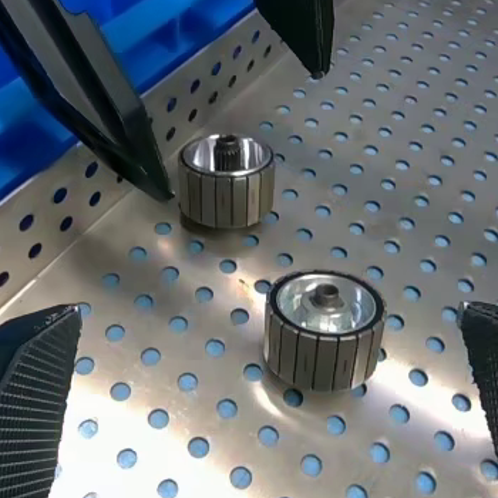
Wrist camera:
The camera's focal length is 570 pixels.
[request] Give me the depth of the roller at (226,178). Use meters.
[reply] Roughly 0.212 meters from the viewpoint.
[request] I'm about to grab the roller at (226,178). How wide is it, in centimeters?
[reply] It measures about 3.8 centimeters.
